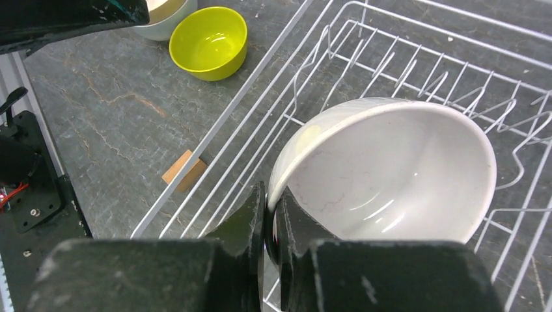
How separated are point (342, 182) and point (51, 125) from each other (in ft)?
1.62

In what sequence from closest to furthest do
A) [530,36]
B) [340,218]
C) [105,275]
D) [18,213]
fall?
1. [105,275]
2. [340,218]
3. [530,36]
4. [18,213]

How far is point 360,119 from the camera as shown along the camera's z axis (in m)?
0.10

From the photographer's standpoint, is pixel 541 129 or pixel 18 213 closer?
pixel 541 129

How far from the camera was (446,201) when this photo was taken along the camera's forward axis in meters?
0.15

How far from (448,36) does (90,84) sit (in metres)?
0.55

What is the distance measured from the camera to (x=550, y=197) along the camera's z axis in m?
0.30

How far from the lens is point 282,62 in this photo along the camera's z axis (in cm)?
41.5

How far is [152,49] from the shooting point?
0.47 m

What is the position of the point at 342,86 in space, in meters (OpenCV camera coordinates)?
(0.093, -0.097, 0.386)

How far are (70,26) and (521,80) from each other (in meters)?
0.46

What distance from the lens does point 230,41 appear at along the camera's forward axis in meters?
0.43

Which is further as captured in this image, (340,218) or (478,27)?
(478,27)

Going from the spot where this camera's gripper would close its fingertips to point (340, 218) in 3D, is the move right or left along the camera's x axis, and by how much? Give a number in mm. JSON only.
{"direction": "right", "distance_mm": 42}

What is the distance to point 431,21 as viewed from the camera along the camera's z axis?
39.7 centimetres

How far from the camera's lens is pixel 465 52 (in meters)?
0.37

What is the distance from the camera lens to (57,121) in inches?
17.66

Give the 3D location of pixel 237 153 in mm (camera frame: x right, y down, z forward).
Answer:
(-49, -4, 377)

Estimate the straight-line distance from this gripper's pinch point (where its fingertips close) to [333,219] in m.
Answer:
0.05

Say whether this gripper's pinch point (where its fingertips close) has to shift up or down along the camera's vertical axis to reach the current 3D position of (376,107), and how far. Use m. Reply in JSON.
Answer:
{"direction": "up", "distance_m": 0.035}

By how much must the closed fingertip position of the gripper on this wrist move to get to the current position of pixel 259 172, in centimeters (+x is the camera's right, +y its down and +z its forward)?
(-1.8, 0.3, 21.4)

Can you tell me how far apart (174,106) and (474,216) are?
1.281ft

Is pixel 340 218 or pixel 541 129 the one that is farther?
pixel 541 129

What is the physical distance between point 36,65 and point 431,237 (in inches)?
25.79

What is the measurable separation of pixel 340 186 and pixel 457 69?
0.31m

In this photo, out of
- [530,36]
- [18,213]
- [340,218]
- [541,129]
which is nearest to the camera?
[340,218]

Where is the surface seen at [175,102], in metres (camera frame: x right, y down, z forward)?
(-0.149, -0.082, 0.422)
